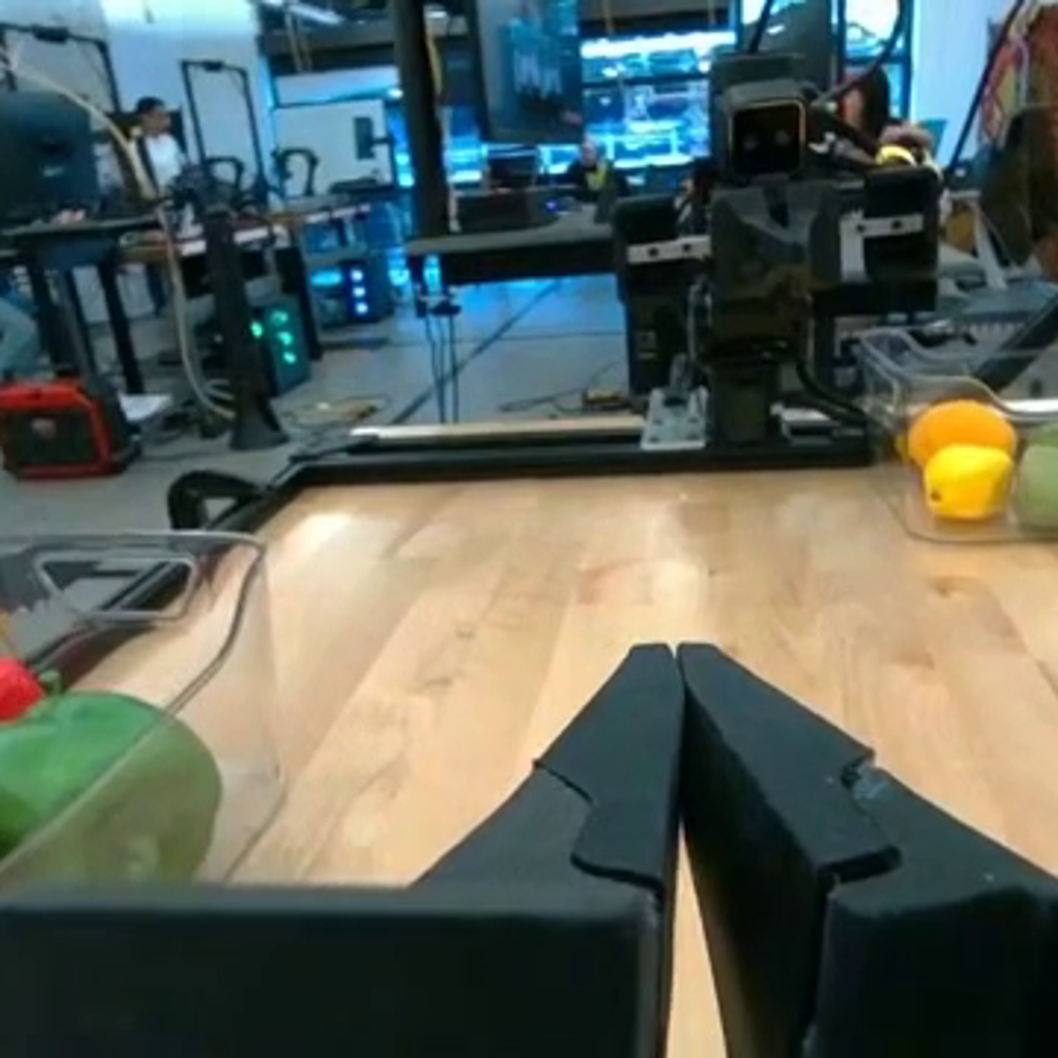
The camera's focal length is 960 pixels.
Looking at the lemon at pixel (971, 468), how wide is it?
[A] 4 in [B] 2 in
[B]
what depth is the lemon at pixel (971, 468) at
[A] 24 in [B] 16 in
[A]
